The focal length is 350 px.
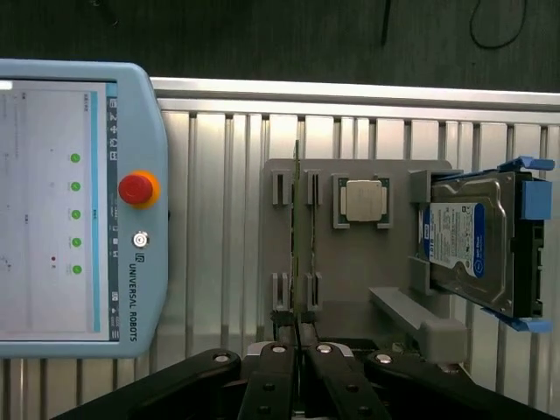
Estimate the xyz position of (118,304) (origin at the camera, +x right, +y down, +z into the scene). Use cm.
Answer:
(-16.4, 9.3, 35.0)

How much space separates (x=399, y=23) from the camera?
1241 millimetres

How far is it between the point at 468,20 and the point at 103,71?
1.395 m

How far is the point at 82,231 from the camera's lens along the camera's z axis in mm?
344

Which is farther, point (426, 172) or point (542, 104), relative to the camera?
point (542, 104)

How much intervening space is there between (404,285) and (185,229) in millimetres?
250

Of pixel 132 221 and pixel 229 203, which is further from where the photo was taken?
pixel 229 203

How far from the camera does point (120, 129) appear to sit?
1.097ft

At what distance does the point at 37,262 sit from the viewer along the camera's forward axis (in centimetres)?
34.5

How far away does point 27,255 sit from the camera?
34.4cm

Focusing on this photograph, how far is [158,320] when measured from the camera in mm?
380

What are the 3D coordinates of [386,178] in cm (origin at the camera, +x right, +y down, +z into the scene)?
(11.4, -3.8, 36.7)

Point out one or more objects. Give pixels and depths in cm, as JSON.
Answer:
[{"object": "square silver processor chip", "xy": [366, 199], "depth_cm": 36.4}, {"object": "ram", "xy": [297, 219], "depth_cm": 37.1}, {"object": "teach pendant", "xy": [80, 200], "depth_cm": 34.2}, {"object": "blue-framed hard drive", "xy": [476, 241], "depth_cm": 27.1}]

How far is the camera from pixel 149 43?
47.17 inches

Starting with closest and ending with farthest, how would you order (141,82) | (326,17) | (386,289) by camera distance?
(141,82) → (386,289) → (326,17)

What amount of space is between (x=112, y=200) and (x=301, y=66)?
1.048 metres

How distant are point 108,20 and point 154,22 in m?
0.152

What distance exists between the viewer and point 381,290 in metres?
0.377
